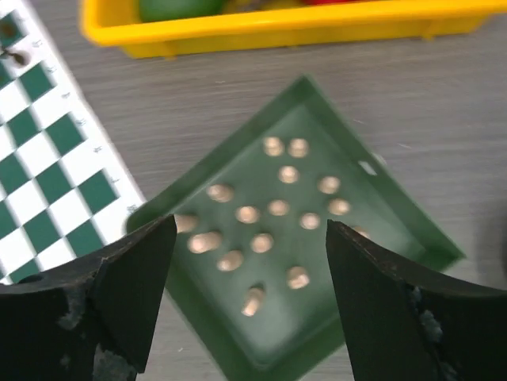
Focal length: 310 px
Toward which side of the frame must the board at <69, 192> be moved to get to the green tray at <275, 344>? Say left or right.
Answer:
right
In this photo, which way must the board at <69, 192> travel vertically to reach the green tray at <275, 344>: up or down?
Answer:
down
